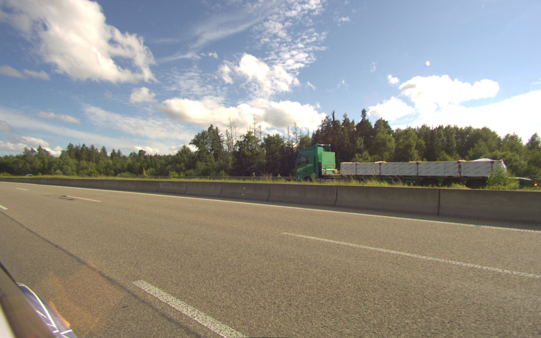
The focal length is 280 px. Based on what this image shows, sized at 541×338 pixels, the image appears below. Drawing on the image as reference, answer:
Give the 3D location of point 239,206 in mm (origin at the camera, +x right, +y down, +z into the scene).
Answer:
(-1093, 1537, 11525)

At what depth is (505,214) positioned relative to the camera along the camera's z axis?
764 centimetres

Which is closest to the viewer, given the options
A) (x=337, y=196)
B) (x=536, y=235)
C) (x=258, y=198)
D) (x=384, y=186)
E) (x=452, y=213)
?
(x=536, y=235)

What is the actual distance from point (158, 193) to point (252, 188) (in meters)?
8.50

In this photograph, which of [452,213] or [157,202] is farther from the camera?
[157,202]

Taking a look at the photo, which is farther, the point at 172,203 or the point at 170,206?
the point at 172,203

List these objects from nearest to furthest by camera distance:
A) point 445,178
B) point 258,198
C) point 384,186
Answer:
point 384,186
point 258,198
point 445,178

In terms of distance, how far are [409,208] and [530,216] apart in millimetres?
2887

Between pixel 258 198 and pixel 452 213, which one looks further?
pixel 258 198

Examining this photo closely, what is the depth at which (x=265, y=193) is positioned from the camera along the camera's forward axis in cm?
1357

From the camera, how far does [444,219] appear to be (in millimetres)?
8148

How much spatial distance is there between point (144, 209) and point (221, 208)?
3.15 meters

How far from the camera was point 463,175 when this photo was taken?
17713 mm

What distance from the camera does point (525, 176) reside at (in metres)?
15.8

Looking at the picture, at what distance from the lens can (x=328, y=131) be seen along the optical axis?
3099 inches

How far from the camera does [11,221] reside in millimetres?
8546

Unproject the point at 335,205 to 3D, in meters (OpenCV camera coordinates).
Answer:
(2.68, 1.40, 10.90)

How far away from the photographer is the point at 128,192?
68.4 feet

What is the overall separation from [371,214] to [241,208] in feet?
15.8

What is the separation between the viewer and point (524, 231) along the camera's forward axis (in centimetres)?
621

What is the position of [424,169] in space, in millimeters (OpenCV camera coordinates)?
(10802, 128, 19182)

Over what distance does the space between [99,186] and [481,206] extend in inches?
1181

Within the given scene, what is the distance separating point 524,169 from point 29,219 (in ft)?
76.2
